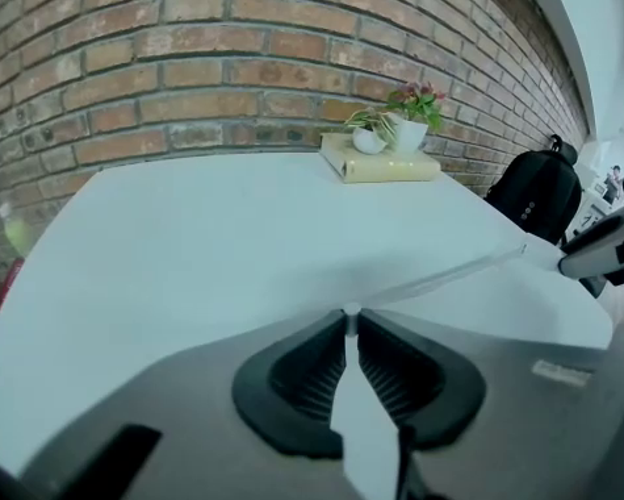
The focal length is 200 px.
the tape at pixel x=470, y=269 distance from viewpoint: 20 cm
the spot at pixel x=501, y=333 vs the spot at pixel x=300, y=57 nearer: The spot at pixel x=501, y=333
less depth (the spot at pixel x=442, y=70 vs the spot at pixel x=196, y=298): The spot at pixel x=196, y=298
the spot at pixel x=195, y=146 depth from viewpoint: 34 cm
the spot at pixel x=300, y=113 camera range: 34 cm
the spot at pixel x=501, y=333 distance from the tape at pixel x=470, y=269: 8 cm
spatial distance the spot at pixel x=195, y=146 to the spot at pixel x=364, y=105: 37 cm
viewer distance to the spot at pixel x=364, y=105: 35 cm
